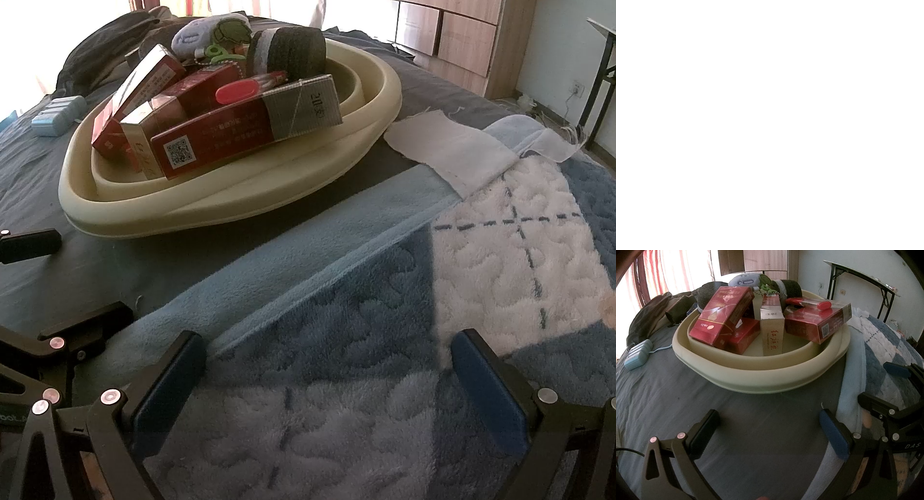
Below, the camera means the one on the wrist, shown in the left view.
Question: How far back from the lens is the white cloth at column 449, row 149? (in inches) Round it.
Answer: The depth is 7 inches.

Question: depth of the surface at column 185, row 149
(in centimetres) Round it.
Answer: Depth: 13 centimetres.

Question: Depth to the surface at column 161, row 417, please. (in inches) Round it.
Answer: That's 3 inches.

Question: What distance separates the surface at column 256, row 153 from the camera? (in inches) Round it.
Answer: Somewhere near 5 inches.

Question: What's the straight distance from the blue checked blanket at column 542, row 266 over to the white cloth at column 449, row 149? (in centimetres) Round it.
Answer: I get 10 centimetres.

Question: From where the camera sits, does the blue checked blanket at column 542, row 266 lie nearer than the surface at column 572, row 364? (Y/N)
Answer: N

